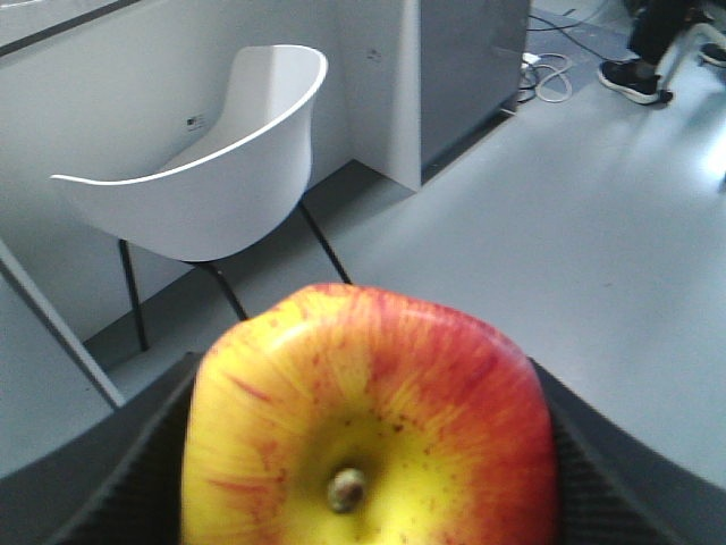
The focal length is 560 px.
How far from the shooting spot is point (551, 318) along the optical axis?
1548 millimetres

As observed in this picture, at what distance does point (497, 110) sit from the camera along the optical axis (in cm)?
222.1

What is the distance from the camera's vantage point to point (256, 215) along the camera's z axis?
1.106m

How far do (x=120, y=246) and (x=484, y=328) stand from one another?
134.7cm

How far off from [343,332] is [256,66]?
1308mm

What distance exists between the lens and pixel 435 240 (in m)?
1.795

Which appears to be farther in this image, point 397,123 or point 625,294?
point 397,123

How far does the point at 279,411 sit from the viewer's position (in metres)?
0.087

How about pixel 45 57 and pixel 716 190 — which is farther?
pixel 716 190

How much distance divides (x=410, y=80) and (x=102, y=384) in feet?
3.832

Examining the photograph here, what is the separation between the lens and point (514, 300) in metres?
1.601

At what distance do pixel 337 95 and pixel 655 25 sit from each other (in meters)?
1.199

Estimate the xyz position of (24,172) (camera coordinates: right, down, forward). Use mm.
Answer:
(-734, -181, 1234)

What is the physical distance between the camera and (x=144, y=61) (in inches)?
50.77

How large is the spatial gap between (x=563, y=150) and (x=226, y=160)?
150.8cm

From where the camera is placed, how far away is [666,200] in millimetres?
1827

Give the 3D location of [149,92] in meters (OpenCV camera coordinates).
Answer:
(-0.503, -0.387, 1.341)

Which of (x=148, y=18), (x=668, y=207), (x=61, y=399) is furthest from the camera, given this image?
(x=668, y=207)

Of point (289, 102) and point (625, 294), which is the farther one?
point (625, 294)

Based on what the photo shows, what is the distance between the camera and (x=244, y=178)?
99.0cm

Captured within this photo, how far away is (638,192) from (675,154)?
0.863 ft

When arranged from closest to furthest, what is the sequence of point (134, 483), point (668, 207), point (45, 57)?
point (134, 483) < point (45, 57) < point (668, 207)

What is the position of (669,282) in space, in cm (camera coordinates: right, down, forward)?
(87.7, 7.8, 159.8)
